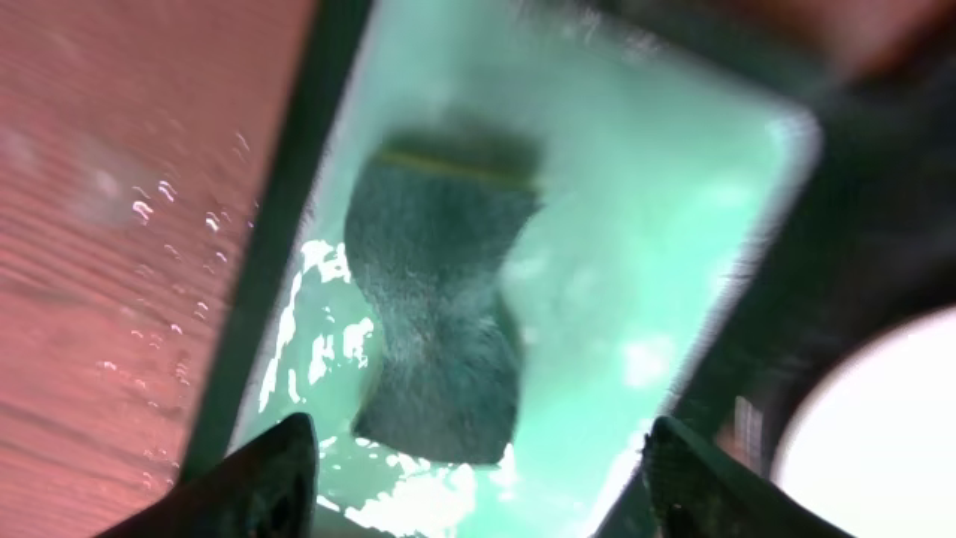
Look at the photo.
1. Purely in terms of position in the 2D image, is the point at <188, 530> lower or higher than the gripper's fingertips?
The point at <188, 530> is lower in the 2D image.
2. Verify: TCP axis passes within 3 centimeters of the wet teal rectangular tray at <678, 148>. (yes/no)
no
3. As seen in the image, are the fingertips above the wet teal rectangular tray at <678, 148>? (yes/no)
No.
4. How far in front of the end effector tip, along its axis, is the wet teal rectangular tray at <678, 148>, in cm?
Around 11.5 centimeters to go.
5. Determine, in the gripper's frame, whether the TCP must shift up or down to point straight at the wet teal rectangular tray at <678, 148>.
It's up in the gripper's frame.
